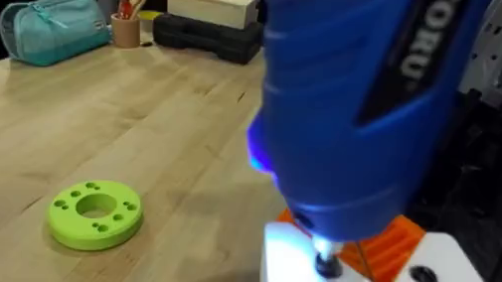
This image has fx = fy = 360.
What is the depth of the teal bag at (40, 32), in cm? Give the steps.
Real span ≈ 19.9 cm
Edges: (2, 39), (106, 22)
Span in pixels = sqrt((106 - 2)^2 + (39 - 22)^2) = 105 px
Distance = focal length * real span / span in pixels = 360 * 19.9 / 105 = 68.2 cm
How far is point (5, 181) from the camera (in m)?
0.395
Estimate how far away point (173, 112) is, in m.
0.580
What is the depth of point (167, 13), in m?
0.835
